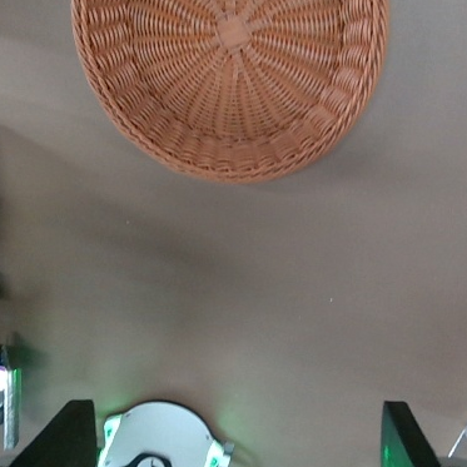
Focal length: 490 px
**Question:** hmm, the empty basket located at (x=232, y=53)... left of my hand or right? Answer in JSON.
**Answer:** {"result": "left"}

**Question:** Along the gripper's pointing direction, would the empty basket lie beyond a 90 cm advance? Answer in JSON.
**Answer:** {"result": false}

